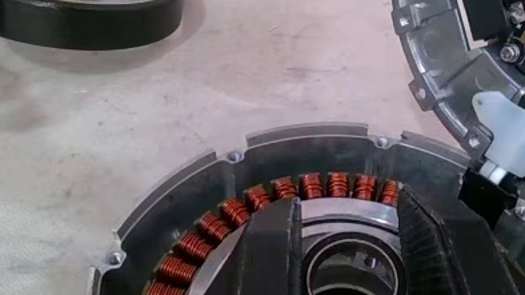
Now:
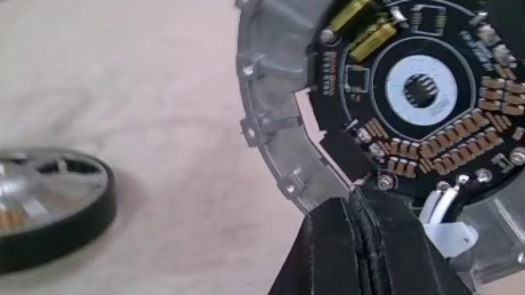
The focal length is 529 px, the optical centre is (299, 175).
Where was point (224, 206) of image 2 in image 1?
[295, 45]
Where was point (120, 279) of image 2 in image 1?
[175, 88]
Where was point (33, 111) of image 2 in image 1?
out of view
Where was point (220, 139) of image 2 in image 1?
out of view
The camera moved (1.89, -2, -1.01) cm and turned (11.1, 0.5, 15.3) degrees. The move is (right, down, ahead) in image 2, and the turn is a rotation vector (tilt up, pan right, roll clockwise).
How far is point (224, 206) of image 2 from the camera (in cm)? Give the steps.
In image 1: (295, 45)
Lens distortion: small
With the camera's turn undone = (295, 45) rotated by (-11.1, -0.5, -15.3) degrees = (271, 155)
Disparity in y = 155 − 206 = -51 px
Pixels from centre = 155 − 175 = -20 px
Depth = (focal length × move down − pixels from centre × move ahead) / disparity = (529 × (-2) − (-20) × (-1.01)) / (-51) = (-1058 − 20.2) / (-51) = -1078.2 / (-51) = 21.1 cm
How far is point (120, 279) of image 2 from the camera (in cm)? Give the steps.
In image 1: (175, 88)
Lens distortion: small
With the camera's turn undone = (175, 88) rotated by (-11.1, -0.5, -15.3) degrees = (166, 226)
Disparity in y = 226 − 279 = -53 px
Pixels from centre = 226 − 175 = 51 px
Depth = (focal length × move down − pixels from centre × move ahead) / disparity = (529 × (-2) − 51 × (-1.01)) / (-53) = (-1058 − (-51.51)) / (-53) = -1006.49 / (-53) = 19.0 cm
